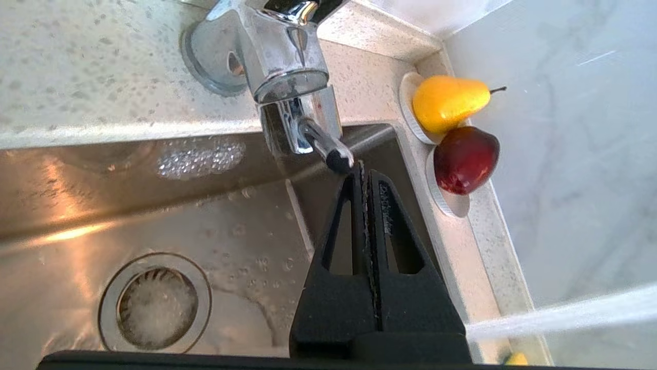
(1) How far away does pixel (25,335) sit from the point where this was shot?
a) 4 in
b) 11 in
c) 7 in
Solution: b
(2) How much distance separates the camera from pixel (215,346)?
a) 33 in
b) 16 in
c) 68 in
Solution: b
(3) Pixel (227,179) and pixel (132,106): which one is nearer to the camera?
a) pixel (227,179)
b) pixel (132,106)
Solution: b
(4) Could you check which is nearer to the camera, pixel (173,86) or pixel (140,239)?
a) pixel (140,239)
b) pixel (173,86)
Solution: b
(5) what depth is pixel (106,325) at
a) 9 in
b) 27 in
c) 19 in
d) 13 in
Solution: d
